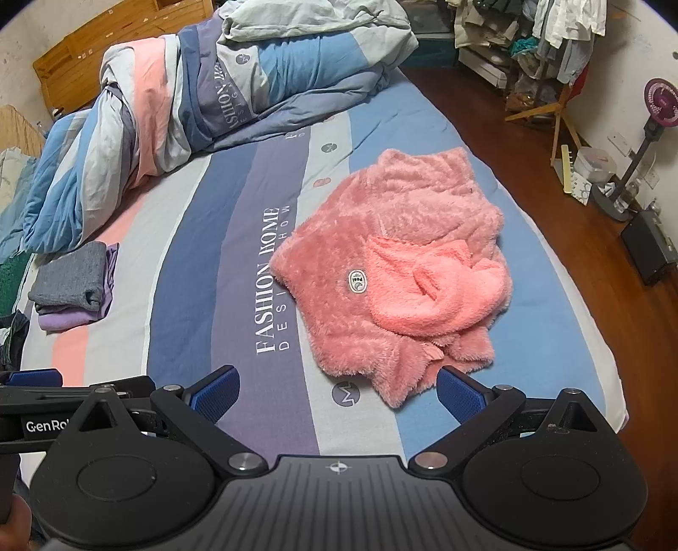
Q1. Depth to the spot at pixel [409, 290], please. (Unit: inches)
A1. ~18.2 inches

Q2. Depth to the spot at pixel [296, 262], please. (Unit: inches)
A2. ~19.3 inches

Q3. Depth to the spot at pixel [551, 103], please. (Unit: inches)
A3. ~52.2 inches

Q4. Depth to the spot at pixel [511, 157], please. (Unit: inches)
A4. ~54.0 inches

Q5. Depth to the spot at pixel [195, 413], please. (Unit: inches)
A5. ~2.8 inches

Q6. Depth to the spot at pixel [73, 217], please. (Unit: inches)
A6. ~23.7 inches

